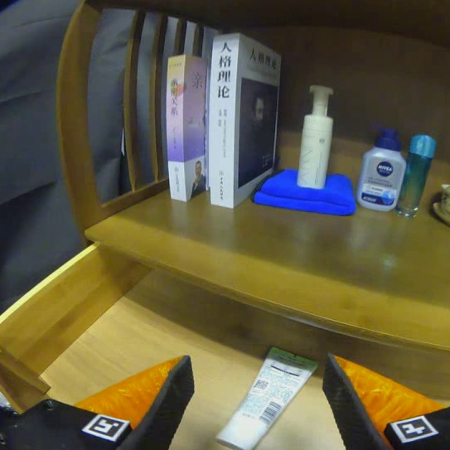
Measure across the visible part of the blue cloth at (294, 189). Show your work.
Real size ≈ 12.5 cm
Edge pixels: (260, 186), (353, 196)
Size in the image = sqrt((353 - 260)^2 + (196 - 186)^2) = 94 px
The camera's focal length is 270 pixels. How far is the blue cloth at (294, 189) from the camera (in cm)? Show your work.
Distance from the camera = focal length * real size / size in the image = 270 * 12.5 / 94 = 35.9 cm
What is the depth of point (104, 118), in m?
0.61
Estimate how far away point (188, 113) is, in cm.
29.1
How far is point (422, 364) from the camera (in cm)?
27.0
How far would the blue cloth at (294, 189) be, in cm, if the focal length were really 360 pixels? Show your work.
Distance from the camera = focal length * real size / size in the image = 360 * 12.5 / 94 = 47.9 cm
